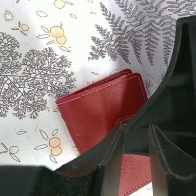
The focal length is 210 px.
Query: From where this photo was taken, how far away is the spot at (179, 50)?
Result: 12.5 centimeters.
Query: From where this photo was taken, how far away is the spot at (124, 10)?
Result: 20.3 centimeters.
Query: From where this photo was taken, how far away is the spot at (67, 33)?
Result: 19.3 centimeters.
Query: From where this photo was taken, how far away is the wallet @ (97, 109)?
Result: 18.3 centimeters.
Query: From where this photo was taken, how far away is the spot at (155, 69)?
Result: 21.2 centimeters.
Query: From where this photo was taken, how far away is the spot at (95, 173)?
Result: 6.5 centimeters.
